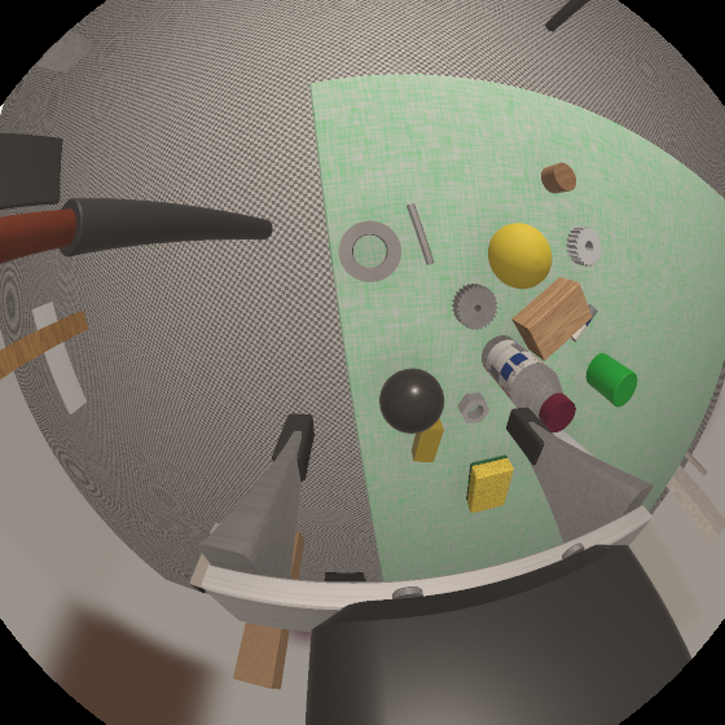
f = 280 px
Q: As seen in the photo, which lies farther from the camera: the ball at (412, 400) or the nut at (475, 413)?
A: nut
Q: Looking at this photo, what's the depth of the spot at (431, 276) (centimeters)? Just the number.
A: 25.8
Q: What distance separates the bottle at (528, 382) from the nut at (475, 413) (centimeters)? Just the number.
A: 12.1
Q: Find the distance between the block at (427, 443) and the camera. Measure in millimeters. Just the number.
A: 314
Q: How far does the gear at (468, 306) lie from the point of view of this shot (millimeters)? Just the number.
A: 252
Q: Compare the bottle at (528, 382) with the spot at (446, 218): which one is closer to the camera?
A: bottle at (528, 382)
